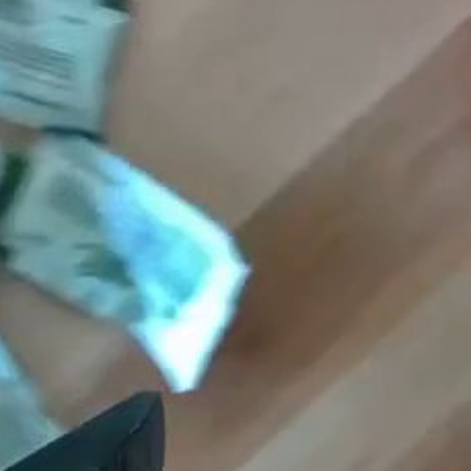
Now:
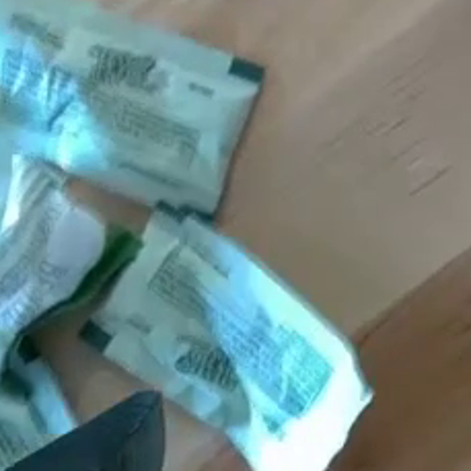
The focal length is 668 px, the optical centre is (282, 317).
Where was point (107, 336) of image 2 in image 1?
[11, 251]
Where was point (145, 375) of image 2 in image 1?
[46, 283]
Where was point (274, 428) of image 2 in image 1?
[170, 316]
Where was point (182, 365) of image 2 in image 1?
[81, 271]
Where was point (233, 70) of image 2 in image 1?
[103, 1]
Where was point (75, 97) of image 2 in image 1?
out of view
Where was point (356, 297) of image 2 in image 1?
[235, 194]
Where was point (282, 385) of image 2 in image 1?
[173, 277]
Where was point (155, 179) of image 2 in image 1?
[39, 105]
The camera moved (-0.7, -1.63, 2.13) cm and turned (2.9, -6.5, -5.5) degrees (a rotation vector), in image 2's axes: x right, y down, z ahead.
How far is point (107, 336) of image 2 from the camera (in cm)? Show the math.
Same point in image 1: (11, 251)
Lens distortion: small
Without the rotation = (11, 251) rotated by (-2.9, 6.5, 5.5) degrees = (102, 266)
Parallax in y = 266 - 336 = -70 px
Pixels from centre = 266 - 317 = -51 px
Depth = (focal length * move down - pixels from centre * move ahead) / parallax = (668 * (-1.63) - (-51) * 2.13) / (-70) = (-1088.84 - (-108.63)) / (-70) = -980.21 / (-70) = 14.0 cm
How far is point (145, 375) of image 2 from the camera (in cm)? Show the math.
Same point in image 1: (46, 283)
Lens distortion: small
Without the rotation = (46, 283) rotated by (-2.9, 6.5, 5.5) degrees = (131, 299)
Parallax in y = 299 - 375 = -76 px
Pixels from centre = 299 - 317 = -18 px
Depth = (focal length * move down - pixels from centre * move ahead) / parallax = (668 * (-1.63) - (-18) * 2.13) / (-76) = (-1088.84 - (-38.34)) / (-76) = -1050.5 / (-76) = 13.8 cm
